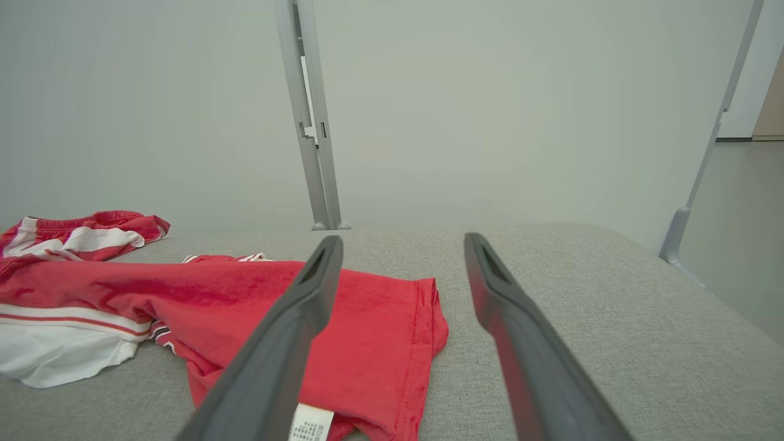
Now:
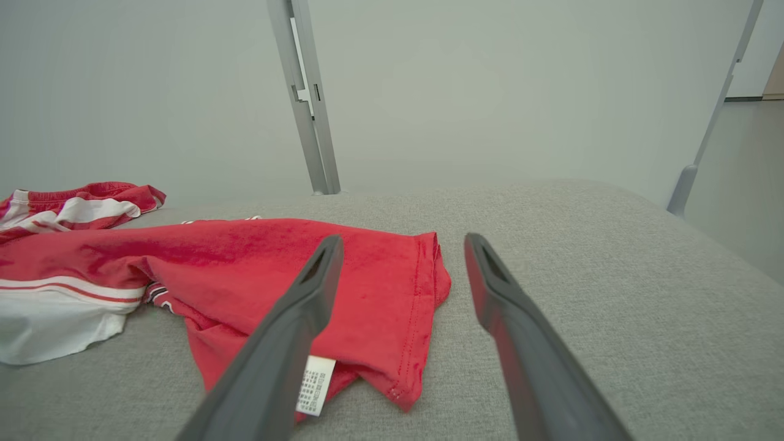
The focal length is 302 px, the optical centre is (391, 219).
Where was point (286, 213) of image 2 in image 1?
[288, 250]
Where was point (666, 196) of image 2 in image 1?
[659, 239]
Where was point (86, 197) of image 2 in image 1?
[92, 226]
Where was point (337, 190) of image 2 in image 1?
[338, 223]
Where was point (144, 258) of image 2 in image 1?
[150, 300]
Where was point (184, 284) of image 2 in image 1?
[188, 326]
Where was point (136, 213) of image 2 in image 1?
[140, 243]
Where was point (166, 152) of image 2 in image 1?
[173, 180]
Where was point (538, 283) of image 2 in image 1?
hidden
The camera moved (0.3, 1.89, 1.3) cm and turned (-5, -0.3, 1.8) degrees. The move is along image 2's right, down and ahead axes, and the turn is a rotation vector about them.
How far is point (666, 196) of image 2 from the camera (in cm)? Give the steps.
In image 1: (659, 239)
Lens distortion: too large to triangulate
Depth ~ 84.3 cm
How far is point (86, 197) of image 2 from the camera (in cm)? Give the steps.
In image 1: (92, 226)
Lens distortion: too large to triangulate
Depth ~ 43.4 cm
